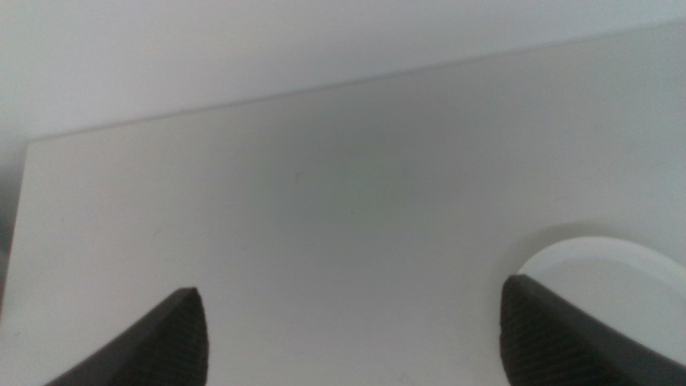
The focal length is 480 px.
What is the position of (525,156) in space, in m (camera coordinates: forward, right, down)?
(0.542, 0.204, -0.041)

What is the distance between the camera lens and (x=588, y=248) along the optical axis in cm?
47.5

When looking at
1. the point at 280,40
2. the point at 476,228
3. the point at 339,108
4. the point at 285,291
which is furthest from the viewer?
the point at 339,108

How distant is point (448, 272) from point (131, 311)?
0.296 metres

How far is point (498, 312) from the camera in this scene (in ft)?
1.437

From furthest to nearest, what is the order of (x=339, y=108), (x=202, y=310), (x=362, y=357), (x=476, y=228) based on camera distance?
1. (x=339, y=108)
2. (x=476, y=228)
3. (x=362, y=357)
4. (x=202, y=310)

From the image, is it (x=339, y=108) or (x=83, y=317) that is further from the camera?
(x=339, y=108)

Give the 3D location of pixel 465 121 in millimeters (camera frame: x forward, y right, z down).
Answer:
(570, 144, -84)

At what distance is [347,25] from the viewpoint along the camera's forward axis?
20.88 inches

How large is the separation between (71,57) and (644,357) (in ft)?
1.803

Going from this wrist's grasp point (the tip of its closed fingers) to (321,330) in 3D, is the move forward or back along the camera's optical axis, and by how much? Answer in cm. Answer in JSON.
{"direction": "forward", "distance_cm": 31.4}

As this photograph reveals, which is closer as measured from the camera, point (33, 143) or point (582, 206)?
point (582, 206)

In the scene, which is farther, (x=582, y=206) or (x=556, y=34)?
(x=556, y=34)

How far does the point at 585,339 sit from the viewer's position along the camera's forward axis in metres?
0.086

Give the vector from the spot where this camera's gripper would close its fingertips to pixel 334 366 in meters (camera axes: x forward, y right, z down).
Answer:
(0.296, -0.011, 0.117)

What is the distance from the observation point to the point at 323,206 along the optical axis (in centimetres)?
50.7

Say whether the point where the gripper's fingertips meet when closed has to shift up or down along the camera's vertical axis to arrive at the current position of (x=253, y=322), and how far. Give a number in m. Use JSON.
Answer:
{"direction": "down", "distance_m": 0.085}

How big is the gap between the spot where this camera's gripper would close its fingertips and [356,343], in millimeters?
323

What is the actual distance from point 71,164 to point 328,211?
29.6 centimetres

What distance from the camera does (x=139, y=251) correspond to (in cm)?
48.1

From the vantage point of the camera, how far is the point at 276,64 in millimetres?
554

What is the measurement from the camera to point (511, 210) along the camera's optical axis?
50.1 cm

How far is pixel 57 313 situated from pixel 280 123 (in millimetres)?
297

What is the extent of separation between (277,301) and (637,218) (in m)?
0.375

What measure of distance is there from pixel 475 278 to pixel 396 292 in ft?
0.251

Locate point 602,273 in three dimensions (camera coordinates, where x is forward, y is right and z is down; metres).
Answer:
(0.463, 0.247, 0.077)

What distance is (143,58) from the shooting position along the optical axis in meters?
0.510
